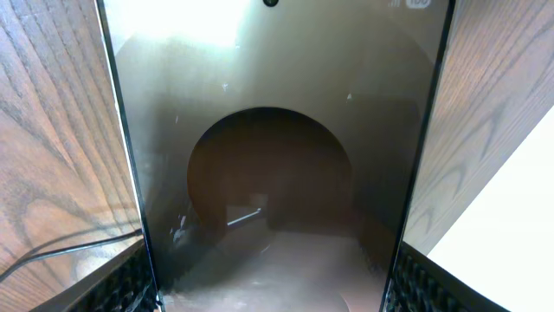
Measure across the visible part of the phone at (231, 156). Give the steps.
Real span ~ 7.9 cm
Endpoints: (128, 156), (420, 156)
Span in the image = 420 - 128 = 292 px
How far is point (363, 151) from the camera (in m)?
0.074
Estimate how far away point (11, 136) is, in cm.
18.0
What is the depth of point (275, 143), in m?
0.074
